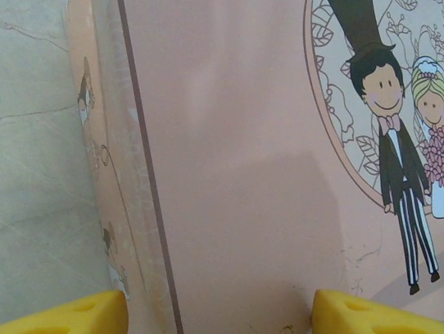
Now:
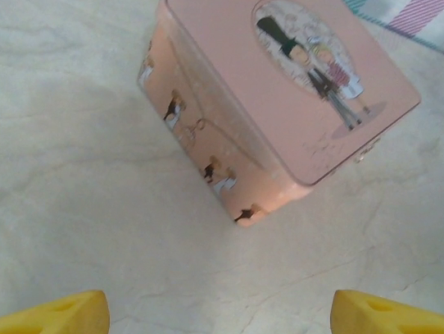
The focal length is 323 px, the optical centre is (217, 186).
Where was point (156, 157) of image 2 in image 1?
hidden
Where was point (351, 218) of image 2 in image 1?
hidden
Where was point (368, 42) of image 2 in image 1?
out of view
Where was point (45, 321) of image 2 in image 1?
on the gripper
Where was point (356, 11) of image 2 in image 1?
out of view
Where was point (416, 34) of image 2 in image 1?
out of view
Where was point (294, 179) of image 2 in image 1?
hidden
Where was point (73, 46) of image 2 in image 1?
out of view
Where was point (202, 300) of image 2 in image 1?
out of view
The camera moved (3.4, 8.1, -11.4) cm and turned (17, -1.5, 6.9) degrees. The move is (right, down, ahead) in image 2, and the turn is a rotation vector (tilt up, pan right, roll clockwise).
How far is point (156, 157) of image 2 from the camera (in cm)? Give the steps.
In image 1: hidden, so can't triangulate
Estimated depth ≈ 27.2 cm
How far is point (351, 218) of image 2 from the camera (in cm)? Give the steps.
In image 1: hidden, so can't triangulate
Estimated depth ≈ 34.6 cm
